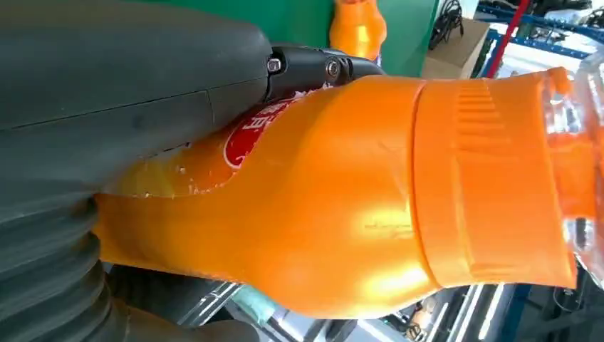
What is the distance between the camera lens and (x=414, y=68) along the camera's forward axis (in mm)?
777

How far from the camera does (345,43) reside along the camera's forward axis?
1.213 ft

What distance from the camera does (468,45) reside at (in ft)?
2.70
